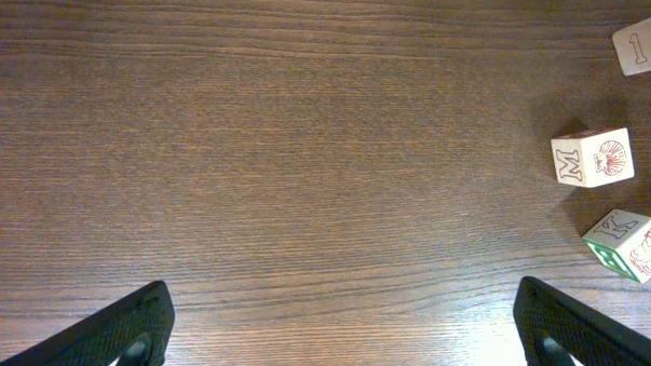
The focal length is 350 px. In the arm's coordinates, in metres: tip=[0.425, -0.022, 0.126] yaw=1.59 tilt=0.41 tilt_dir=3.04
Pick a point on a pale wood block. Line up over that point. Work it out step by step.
Pale wood block: at (629, 243)
Spot straight below the gripper: (334, 215)
Gap right in the picture ≈ 0.181 m
Gap up in the picture ≈ -0.012 m
Picture right, in the arm's axes = (cos(yaw), sin(yaw)) = (cos(1.59), sin(1.59)) = (-0.019, 1.000)
Picture up, in the arm's axes = (-sin(yaw), cos(yaw)) = (-1.000, -0.019)
Move = gap right × picture right + gap up × picture up = 0.181 × (-0.019, 1.000) + (-0.012) × (-1.000, -0.019) = (0.009, 0.181) m
New position = tip + move = (0.425, -0.022) + (0.009, 0.181) = (0.434, 0.159) m
Distance to move = √(0.009² + 0.181²) = 0.181 m
Already lined up (within 0.02 m)? 0.181 ≥ 0.02, so no
